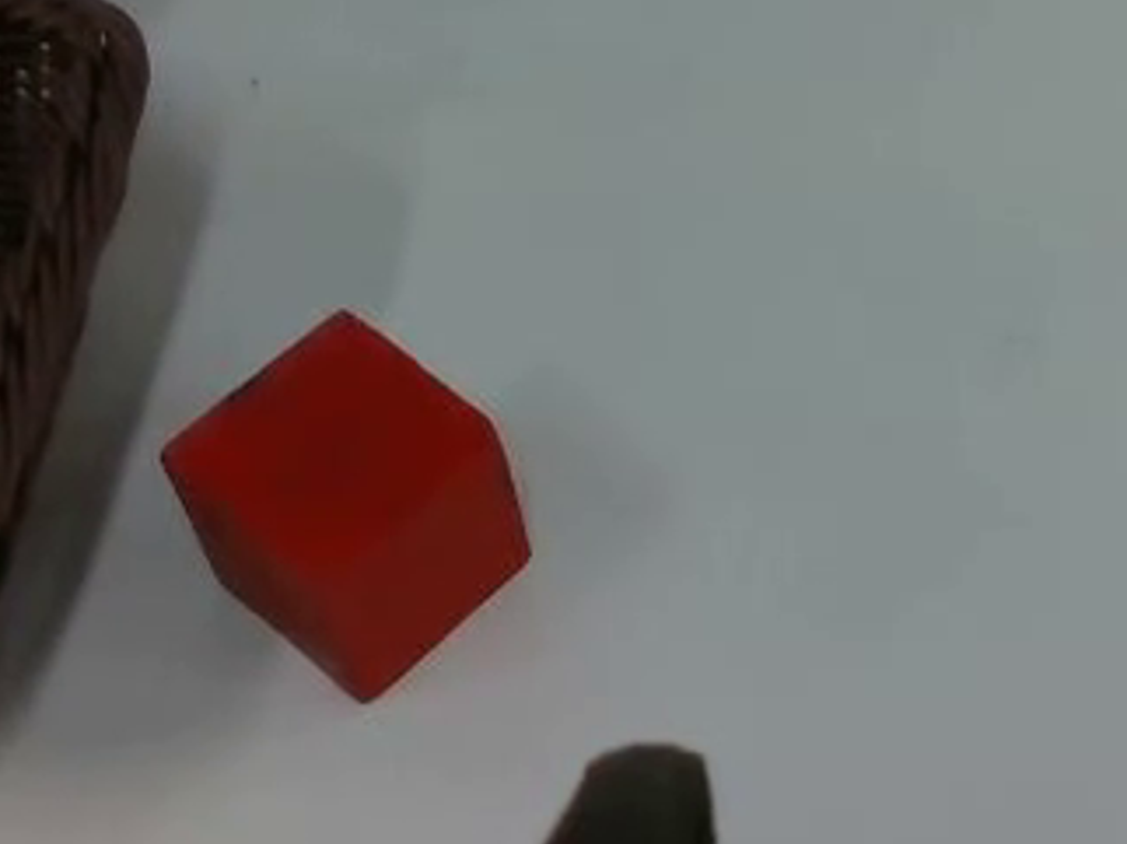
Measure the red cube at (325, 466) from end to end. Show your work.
Real size ≈ 6.6 cm
Endpoints: (248, 380), (461, 617)
Apparent size = sqrt((461 - 248)^2 + (617 - 380)^2) = 319 px
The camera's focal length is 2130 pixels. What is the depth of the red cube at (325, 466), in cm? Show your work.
Distance from the camera = focal length * real size / apparent size = 2130 * 6.6 / 319 = 44.1 cm
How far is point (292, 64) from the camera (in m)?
0.564
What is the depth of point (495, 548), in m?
0.444
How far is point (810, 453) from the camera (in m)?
0.475
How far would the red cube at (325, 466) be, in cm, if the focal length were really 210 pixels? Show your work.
Distance from the camera = focal length * real size / apparent size = 210 * 6.6 / 319 = 4.3 cm
